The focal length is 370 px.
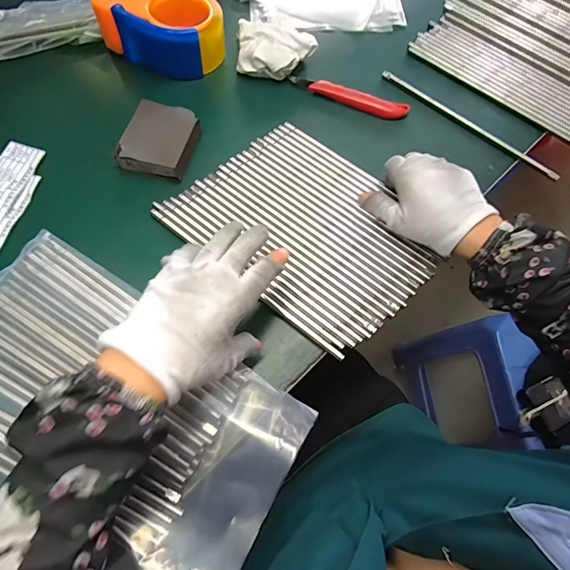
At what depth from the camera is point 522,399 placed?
62.8cm

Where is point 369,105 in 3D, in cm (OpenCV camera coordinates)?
(10.1, -21.6, 44.8)

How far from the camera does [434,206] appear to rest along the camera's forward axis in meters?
0.335

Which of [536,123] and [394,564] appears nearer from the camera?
[394,564]

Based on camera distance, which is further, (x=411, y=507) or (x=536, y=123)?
(x=536, y=123)

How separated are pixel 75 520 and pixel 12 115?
44.6cm

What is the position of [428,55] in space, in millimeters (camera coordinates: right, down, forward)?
(187, -299, 486)

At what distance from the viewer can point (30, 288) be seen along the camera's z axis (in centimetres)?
34.9

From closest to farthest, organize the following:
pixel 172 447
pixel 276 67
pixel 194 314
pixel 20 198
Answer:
pixel 194 314 → pixel 172 447 → pixel 20 198 → pixel 276 67

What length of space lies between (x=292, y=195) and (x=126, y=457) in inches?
11.44

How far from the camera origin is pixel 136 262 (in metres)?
0.367

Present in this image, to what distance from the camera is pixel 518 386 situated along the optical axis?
636mm

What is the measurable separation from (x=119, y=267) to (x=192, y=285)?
0.131 meters

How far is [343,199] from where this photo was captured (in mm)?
405

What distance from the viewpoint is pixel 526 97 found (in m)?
0.466

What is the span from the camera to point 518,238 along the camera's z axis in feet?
1.020

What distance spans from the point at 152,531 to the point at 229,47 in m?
0.532

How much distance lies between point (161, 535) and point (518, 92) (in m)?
0.610

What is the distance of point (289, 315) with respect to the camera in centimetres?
35.3

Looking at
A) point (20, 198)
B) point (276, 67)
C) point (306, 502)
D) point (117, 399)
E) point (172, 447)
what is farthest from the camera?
point (276, 67)

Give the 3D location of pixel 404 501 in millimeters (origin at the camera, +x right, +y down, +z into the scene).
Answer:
(76, 138, 238)

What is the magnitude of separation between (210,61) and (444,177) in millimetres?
324
